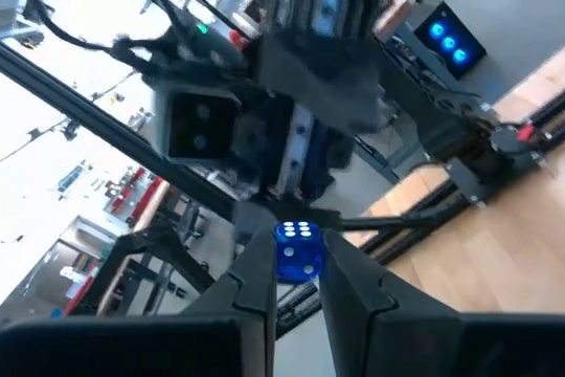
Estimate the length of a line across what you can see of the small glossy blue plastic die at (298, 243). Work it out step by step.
Real size ≈ 1.8 cm
Opposite edges: (297, 222), (302, 283)
Apparent size = √((302 - 297)² + (283 - 222)²) = 61 px
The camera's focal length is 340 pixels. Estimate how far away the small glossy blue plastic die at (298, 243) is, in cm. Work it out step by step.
Distance = focal length · real size / apparent size = 340 · 1.8 / 61 = 10.0 cm
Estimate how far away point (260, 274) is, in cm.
7.4
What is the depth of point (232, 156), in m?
0.191
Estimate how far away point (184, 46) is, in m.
0.181
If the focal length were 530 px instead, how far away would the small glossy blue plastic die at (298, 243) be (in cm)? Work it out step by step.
Distance = focal length · real size / apparent size = 530 · 1.8 / 61 = 15.6 cm
